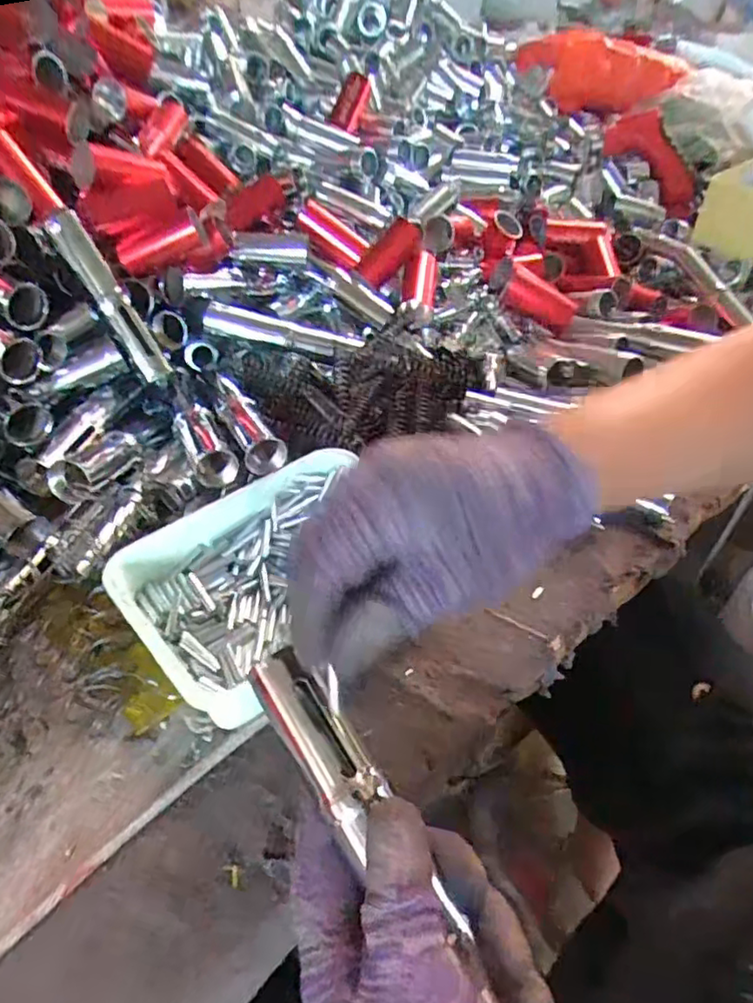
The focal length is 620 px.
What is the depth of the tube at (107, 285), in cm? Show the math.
Opposite edges: (52, 214), (166, 384)
Physical size ≈ 14.7 cm
Size in the image = √((166 − 52)² + (384 − 214)²) = 205 px
Depth = focal length × physical size / size in the image = 620 × 14.7 / 205 = 44.5 cm
